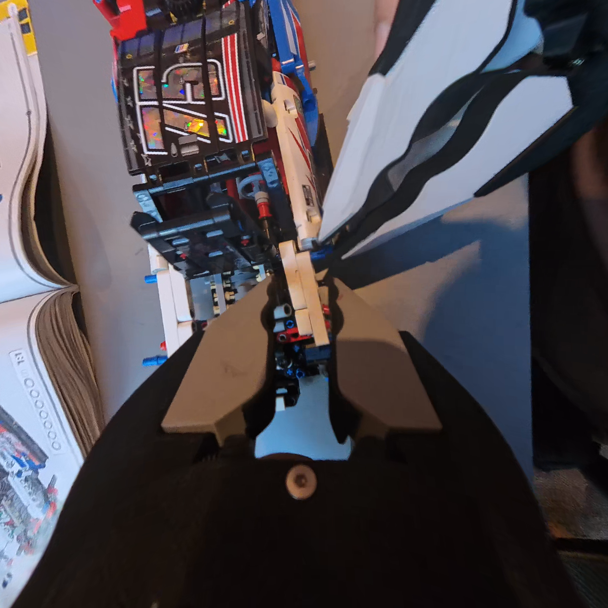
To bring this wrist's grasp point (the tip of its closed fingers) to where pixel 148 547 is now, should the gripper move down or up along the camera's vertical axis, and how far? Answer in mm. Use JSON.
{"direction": "down", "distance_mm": 55}

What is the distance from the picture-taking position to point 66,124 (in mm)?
212

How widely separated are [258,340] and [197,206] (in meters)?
0.090

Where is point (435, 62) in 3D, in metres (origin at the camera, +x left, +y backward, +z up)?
(-0.043, -0.084, 0.079)

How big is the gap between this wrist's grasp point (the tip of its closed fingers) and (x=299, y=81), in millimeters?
120

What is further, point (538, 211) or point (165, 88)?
point (538, 211)

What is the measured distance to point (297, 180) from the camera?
0.138 metres

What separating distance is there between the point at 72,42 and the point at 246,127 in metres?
0.232

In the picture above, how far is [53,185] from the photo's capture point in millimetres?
212

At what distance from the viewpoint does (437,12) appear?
0.077 m

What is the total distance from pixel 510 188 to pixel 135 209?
27.6cm

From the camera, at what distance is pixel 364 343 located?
8.8 centimetres

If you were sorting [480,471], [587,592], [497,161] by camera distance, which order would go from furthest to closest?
1. [587,592]
2. [497,161]
3. [480,471]

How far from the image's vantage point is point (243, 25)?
0.126 m

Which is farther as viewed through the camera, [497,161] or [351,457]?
[497,161]

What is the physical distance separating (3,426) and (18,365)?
52mm

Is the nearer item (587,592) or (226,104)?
(226,104)

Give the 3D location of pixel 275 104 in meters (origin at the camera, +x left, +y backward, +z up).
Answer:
(0.016, -0.141, 0.110)

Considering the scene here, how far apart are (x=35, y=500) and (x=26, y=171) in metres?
0.246

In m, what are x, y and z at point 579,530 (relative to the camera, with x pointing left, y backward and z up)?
(-0.822, -0.761, -0.677)

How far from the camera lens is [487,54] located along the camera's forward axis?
0.084 meters

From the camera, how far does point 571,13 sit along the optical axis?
0.082 metres

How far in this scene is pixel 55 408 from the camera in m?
0.177

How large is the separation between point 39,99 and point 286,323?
0.287m

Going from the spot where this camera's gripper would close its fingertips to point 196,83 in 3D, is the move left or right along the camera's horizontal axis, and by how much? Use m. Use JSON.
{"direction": "left", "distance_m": 0.052}

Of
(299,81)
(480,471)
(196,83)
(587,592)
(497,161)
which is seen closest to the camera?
(480,471)

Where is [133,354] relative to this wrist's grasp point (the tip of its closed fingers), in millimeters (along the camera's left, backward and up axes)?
(134, -49, -55)
